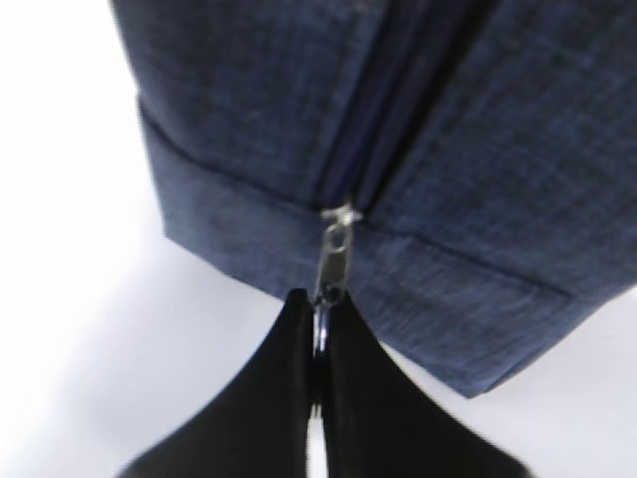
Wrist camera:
[INFO] estimated depth of the spot at <55, 258>: 19.7 centimetres.
[INFO] estimated depth of the spot at <457, 387>: 16.6 centimetres.
[INFO] estimated depth of the spot at <223, 328>: 18.1 centimetres.
[INFO] estimated depth of the spot at <85, 123>: 21.8 centimetres.
[INFO] estimated depth of the spot at <354, 325>: 9.7 centimetres.
[INFO] estimated depth of the spot at <199, 343>: 17.8 centimetres.
[INFO] the spot at <457, 440> z distance from camera: 6.2 centimetres.
[INFO] real distance the spot at <457, 387> to the spot at <354, 325>: 8.8 centimetres.
